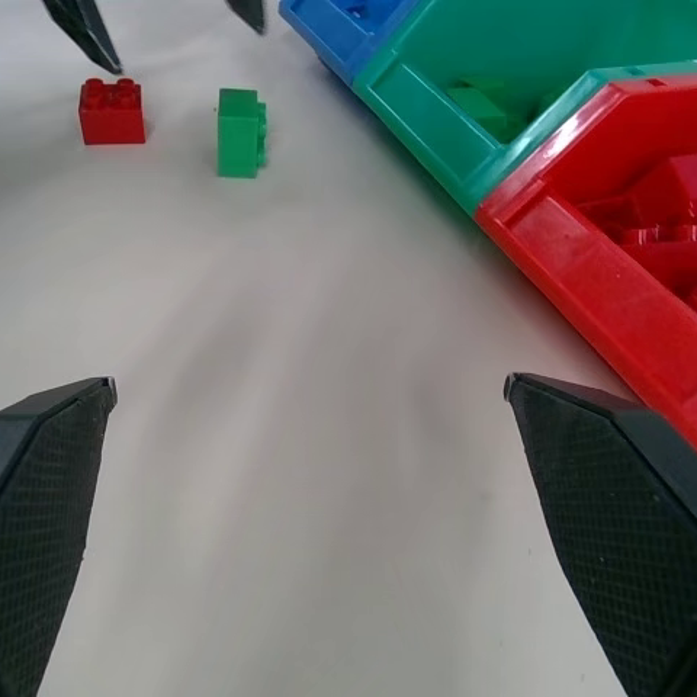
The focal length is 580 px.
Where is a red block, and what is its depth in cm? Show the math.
Location: (109, 108)
Edges: (79, 112), (141, 110)
Apparent size = √((141 - 79)² + (112 - 110)²) = 62 px
Physical size ≈ 3.0 cm
Depth = focal length × physical size / apparent size = 580 × 3.0 / 62 = 28.1 cm
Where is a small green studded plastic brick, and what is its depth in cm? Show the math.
Location: (241, 112)
Edges: (242, 90), (242, 177)
Apparent size = 177 - 90 = 87 px
Physical size ≈ 4.1 cm
Depth = focal length × physical size / apparent size = 580 × 4.1 / 87 = 27.3 cm
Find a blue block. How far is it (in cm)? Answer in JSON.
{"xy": [344, 29], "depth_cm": 31.5}
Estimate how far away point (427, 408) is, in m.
0.193
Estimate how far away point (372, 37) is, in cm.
29.8
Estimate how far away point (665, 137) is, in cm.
22.3
